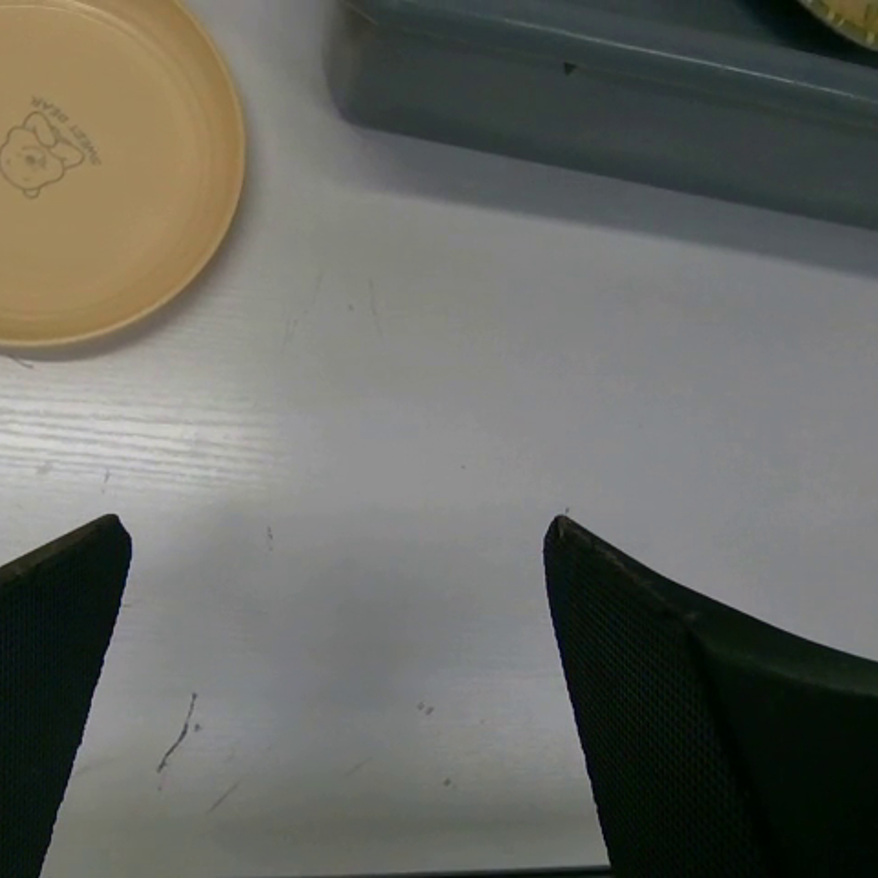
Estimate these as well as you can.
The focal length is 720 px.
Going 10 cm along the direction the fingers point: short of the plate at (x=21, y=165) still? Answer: Yes.
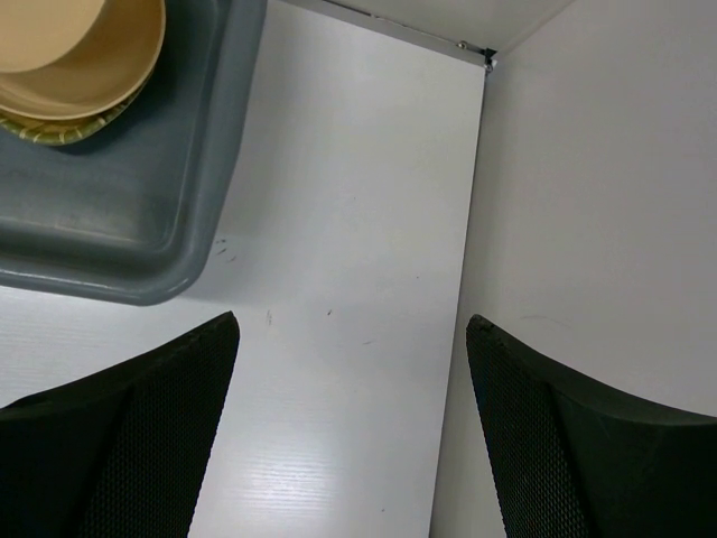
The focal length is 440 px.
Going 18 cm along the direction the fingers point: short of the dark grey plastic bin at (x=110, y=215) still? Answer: Yes.
